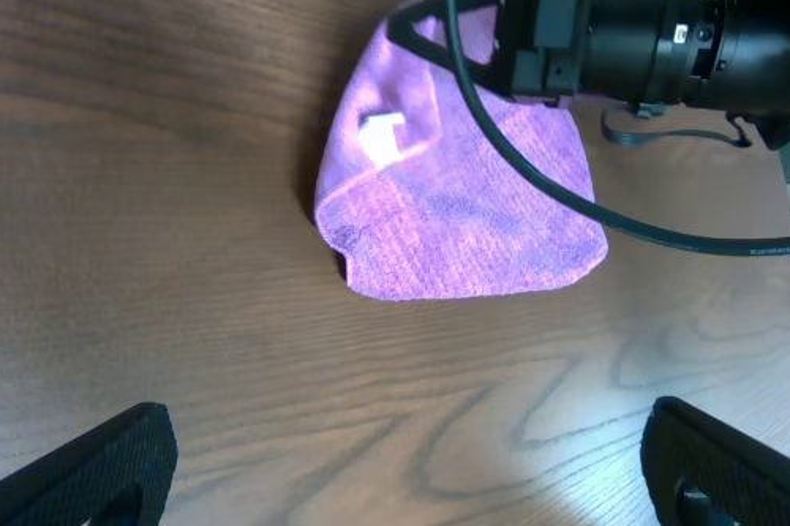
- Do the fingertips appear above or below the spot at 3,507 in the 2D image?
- In the 2D image, the fingertips are above the spot at 3,507.
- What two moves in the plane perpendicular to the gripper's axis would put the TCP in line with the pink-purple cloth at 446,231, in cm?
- Move the gripper 3.3 cm to the right and 7.9 cm down.
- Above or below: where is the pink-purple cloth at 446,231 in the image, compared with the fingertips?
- In the image, the pink-purple cloth at 446,231 is above the fingertips.
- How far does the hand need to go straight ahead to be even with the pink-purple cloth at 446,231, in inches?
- Roughly 10.1 in.
